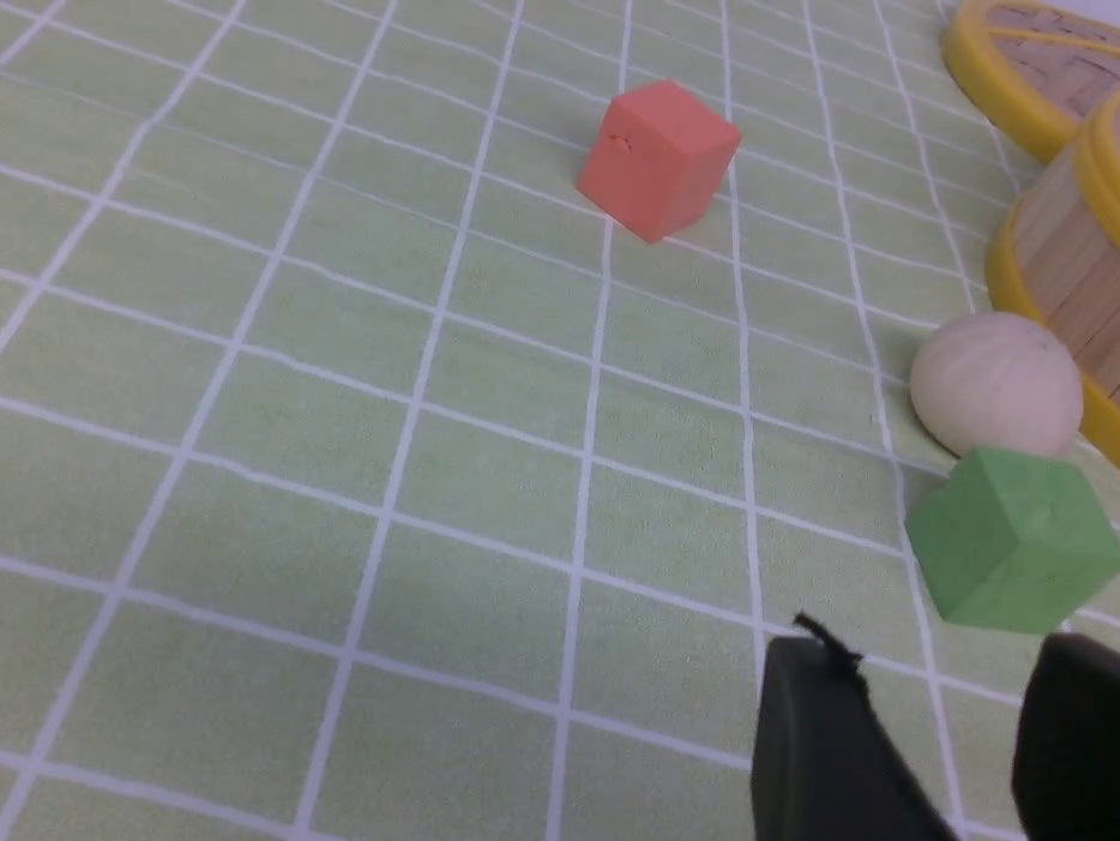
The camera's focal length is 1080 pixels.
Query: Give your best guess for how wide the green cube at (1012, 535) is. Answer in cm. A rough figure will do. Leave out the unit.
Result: 5
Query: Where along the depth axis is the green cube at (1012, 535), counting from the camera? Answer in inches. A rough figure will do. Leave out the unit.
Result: 11
